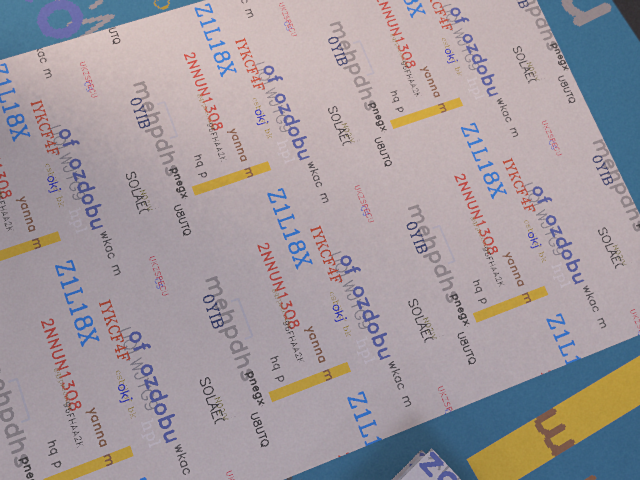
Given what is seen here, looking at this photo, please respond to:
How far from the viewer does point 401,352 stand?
375 millimetres

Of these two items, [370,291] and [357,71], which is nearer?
[370,291]

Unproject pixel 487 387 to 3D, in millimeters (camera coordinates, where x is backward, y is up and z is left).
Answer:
(-376, -62, -70)

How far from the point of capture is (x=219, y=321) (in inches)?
14.58

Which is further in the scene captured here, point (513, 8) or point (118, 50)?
point (513, 8)

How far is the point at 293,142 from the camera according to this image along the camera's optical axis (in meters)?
0.394

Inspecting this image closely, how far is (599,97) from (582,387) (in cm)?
13.5

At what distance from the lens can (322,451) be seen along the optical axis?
36.1 cm

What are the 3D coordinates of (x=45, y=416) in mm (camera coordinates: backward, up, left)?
(-353, -70, 109)

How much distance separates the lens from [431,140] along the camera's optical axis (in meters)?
0.401

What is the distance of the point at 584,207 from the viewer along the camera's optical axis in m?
0.401

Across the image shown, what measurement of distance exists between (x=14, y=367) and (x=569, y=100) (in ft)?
0.887

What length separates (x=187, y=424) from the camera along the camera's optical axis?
358 mm

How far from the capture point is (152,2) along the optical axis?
0.404 meters

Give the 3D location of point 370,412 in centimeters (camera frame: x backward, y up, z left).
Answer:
(-36.8, -7.1, -2.1)

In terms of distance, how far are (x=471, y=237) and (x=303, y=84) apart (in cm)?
10.1

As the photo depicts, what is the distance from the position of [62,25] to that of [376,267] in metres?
0.175

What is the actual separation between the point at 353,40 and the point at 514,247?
0.391 ft

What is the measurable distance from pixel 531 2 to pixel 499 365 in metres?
0.174

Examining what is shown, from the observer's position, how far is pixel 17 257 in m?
0.368
